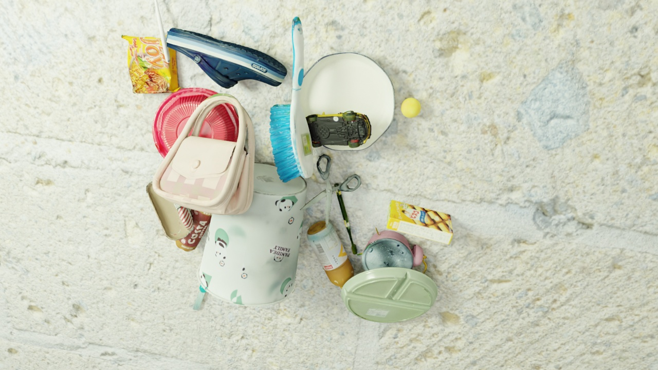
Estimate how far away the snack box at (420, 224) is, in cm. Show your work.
Opposite edges: (388, 214), (452, 231)
Physical size across the view ~ 14.7 cm
Apparent size = sqrt((452 - 388)**2 + (231 - 214)**2) = 66 px
Focal length ~ 470 px
Distance from the camera = focal length * physical size / apparent size = 470 * 14.7 / 66 = 104.7 cm
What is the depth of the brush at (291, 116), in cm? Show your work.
Opposite edges: (295, 17), (307, 177)
Physical size across the view ~ 31.7 cm
Apparent size = sqrt((307 - 295)**2 + (177 - 17)**2) = 160 px
Distance from the camera = focal length * physical size / apparent size = 470 * 31.7 / 160 = 93.1 cm
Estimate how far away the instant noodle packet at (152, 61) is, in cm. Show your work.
Opposite edges: (148, 36), (148, 93)
Physical size across the view ~ 12.2 cm
Apparent size = 93 - 36 = 57 px
Distance from the camera = focal length * physical size / apparent size = 470 * 12.2 / 57 = 100.6 cm
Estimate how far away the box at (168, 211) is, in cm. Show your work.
Opposite edges: (150, 182), (176, 240)
Physical size across the view ~ 14.8 cm
Apparent size = sqrt((176 - 150)**2 + (240 - 182)**2) = 64 px
Distance from the camera = focal length * physical size / apparent size = 470 * 14.8 / 64 = 108.7 cm
